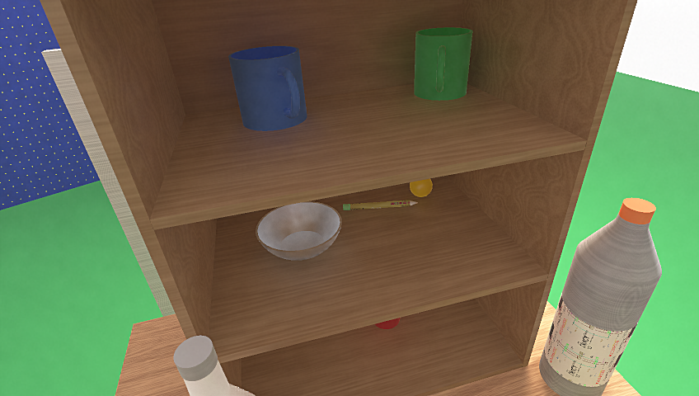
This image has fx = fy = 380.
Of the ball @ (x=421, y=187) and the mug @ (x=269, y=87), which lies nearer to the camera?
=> mug
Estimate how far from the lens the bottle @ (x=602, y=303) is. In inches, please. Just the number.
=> 17.8
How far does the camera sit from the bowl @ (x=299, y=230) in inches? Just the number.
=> 23.6
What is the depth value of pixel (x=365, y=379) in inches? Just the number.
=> 23.0
